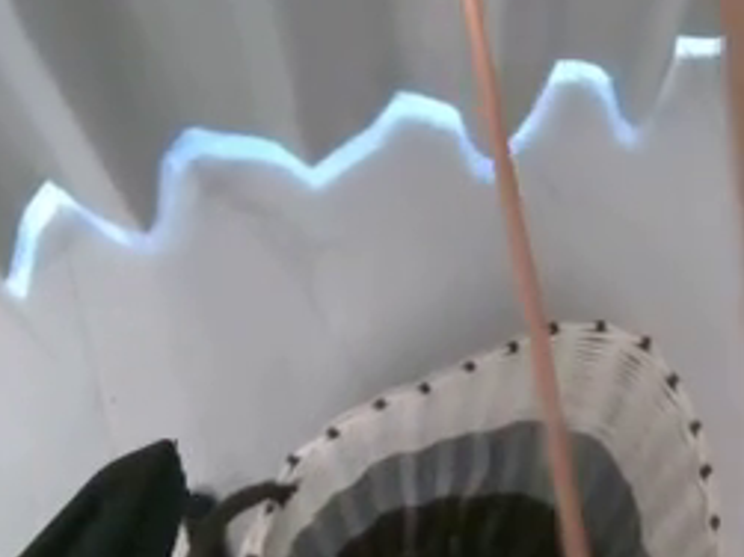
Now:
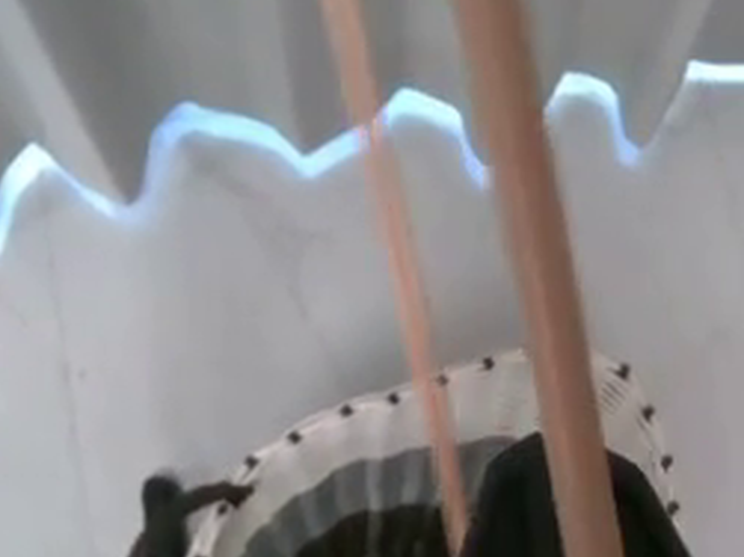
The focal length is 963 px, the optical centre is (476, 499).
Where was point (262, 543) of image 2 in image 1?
[306, 543]
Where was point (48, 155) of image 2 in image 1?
[64, 191]
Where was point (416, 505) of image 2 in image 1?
[450, 497]
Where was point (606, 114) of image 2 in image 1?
[600, 97]
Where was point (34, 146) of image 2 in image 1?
[49, 184]
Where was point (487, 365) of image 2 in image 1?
[512, 349]
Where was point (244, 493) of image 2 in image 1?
[288, 491]
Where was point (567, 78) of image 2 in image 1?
[559, 66]
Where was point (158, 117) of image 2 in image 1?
[166, 144]
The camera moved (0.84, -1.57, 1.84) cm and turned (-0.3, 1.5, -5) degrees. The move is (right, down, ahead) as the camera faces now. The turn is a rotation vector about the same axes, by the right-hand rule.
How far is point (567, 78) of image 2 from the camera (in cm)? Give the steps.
Match in image 1: (559, 66)
Lens distortion: small
Without the rotation = (559, 66) rotated by (0.3, -1.5, 5) degrees = (571, 69)
Parallax in y = 69 − 78 = -9 px, too small to triangulate
Depth by eye ≈ 112.5 cm
